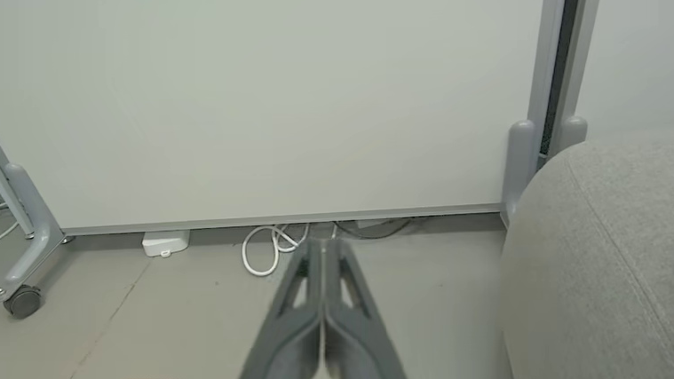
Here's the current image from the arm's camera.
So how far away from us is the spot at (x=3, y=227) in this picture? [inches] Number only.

43.4

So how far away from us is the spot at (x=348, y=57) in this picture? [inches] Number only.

27.2

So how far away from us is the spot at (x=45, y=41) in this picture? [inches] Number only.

27.7

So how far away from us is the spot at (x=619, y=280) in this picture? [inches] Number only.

11.8

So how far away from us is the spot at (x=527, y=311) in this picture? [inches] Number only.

16.6

